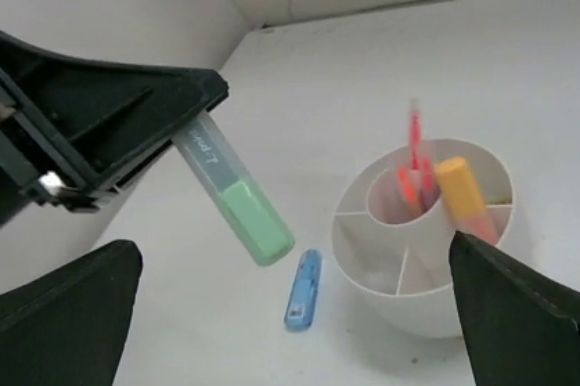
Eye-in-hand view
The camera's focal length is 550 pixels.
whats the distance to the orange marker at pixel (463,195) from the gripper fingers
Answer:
24.3 cm
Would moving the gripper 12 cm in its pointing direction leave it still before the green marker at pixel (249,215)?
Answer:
no
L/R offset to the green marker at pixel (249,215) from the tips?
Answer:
2.7 cm left
